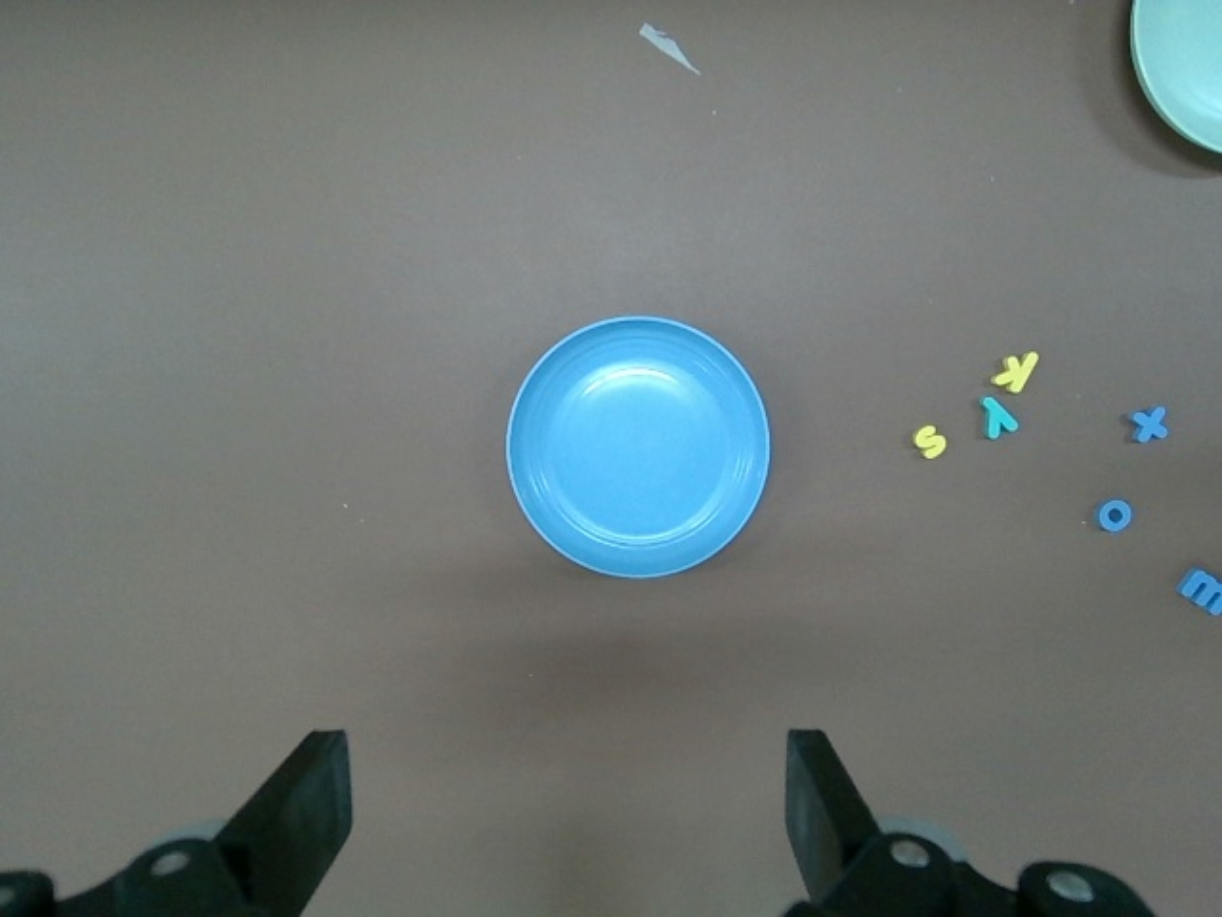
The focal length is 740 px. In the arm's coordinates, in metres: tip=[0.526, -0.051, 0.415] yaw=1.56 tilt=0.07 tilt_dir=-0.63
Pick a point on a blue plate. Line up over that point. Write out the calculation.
Blue plate: at (638, 421)
Spot straight below the gripper: (624, 471)
Gap right in the image ≈ 0.012 m
Gap up in the image ≈ 0.038 m
Image right, in the arm's axes = (cos(yaw), sin(yaw)) = (cos(1.56), sin(1.56)) = (0.011, 1.000)
Image up, in the arm's axes = (-sin(yaw), cos(yaw)) = (-1.000, 0.011)
Move = gap right × image right + gap up × image up = 0.012 × (0.011, 1.000) + 0.038 × (-1.000, 0.011) = (-0.038, 0.012) m
Target = tip + move = (0.526, -0.051) + (-0.038, 0.012) = (0.488, -0.039) m
Length of the move = √((-0.038)² + 0.012²) = 0.040 m
Lined up already (within 0.02 m)? 0.040 ≥ 0.02, so no
